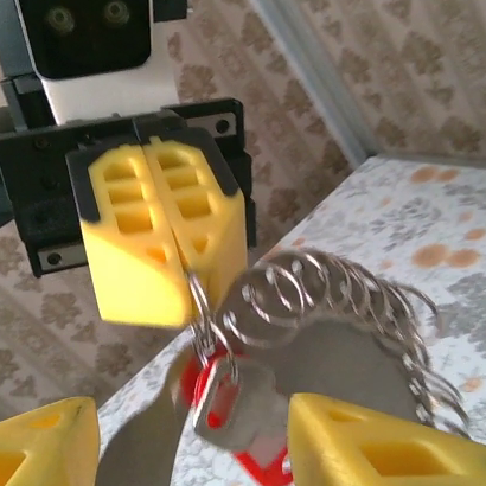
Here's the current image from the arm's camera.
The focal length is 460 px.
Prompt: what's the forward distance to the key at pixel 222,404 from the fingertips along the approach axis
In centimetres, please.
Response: approx. 2.1 cm

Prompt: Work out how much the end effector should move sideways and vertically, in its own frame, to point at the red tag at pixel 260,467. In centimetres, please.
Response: 1.9 cm to the right; 3.8 cm down

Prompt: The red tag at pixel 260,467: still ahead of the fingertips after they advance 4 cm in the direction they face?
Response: no

